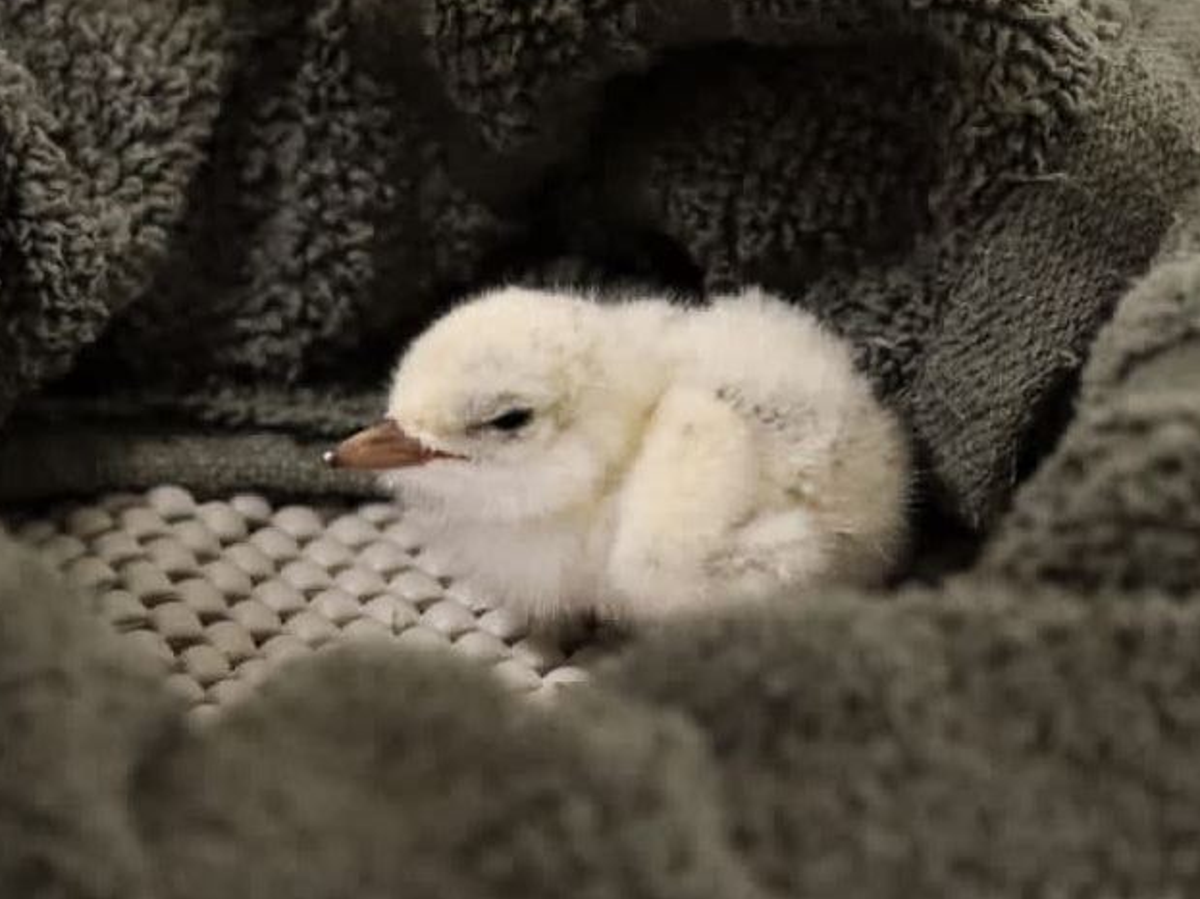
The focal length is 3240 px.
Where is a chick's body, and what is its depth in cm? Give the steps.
Pixel: (646, 455)
Opposite edges: (349, 441), (904, 474)
Apparent size = sqrt((904 - 349)**2 + (474 - 441)**2) = 556 px
Actual size ~ 7.0 cm
Distance from the camera = focal length * actual size / apparent size = 3240 * 7.0 / 556 = 40.8 cm
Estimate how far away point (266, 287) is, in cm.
44.4
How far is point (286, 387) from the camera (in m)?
0.45
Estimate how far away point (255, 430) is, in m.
0.44
